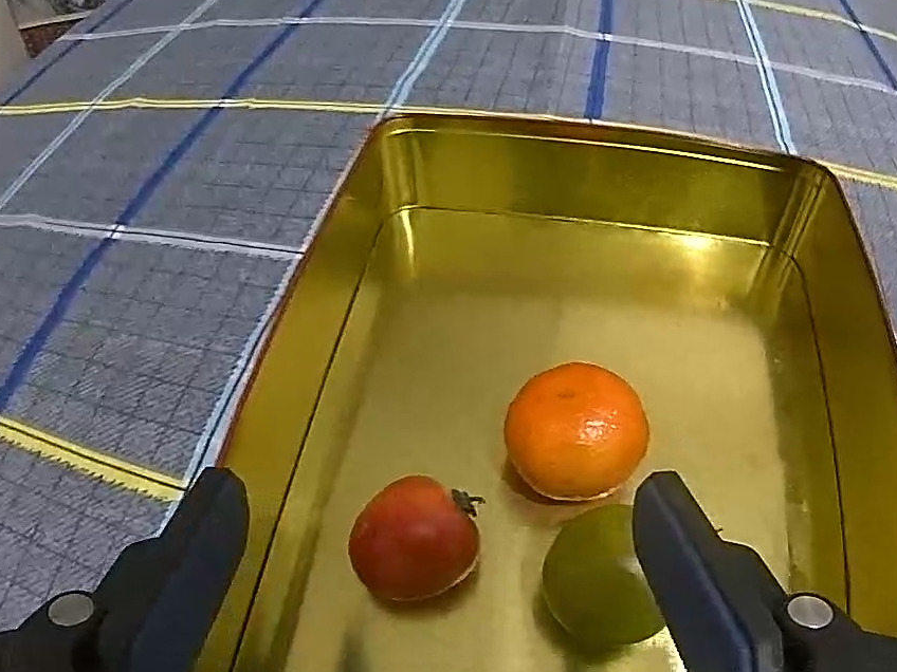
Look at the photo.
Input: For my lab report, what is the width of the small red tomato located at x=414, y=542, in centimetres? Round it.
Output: Something like 3 centimetres.
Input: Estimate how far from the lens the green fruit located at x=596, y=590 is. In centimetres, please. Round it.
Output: 14 centimetres from the camera.
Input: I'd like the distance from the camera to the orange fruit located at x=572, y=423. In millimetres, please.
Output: The orange fruit located at x=572, y=423 sits about 168 millimetres away.
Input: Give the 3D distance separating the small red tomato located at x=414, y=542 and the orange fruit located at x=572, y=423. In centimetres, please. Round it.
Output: I get 5 centimetres.
